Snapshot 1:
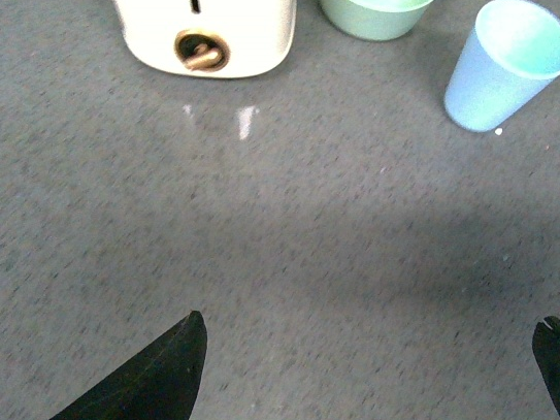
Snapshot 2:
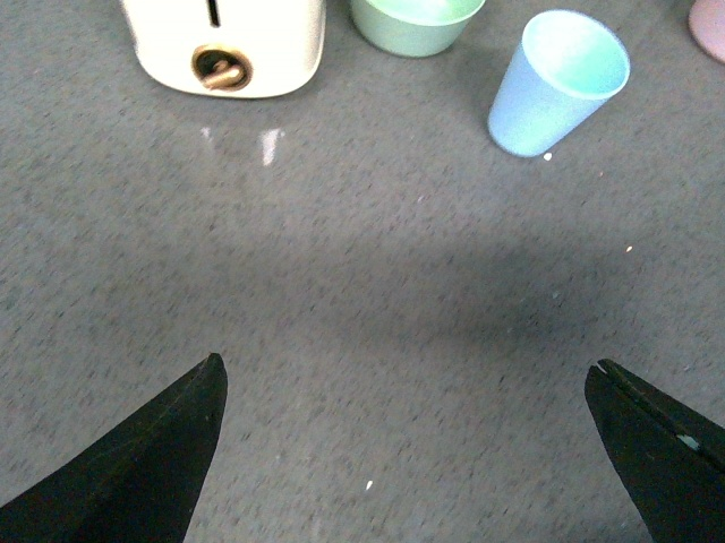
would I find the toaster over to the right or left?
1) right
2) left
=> 2)
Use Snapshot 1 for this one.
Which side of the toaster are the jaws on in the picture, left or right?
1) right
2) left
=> 1)
